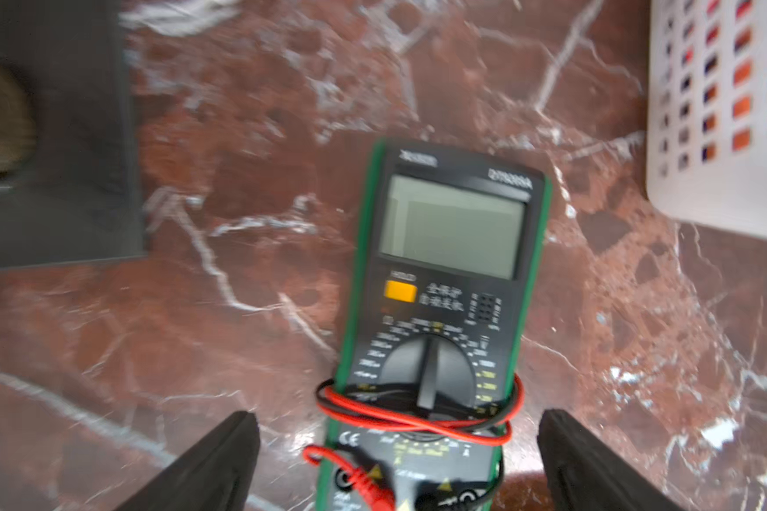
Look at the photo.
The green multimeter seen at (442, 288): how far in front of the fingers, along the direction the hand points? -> 4.9 cm
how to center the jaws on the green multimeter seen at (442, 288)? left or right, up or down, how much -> 2.0 cm right / 1.8 cm up
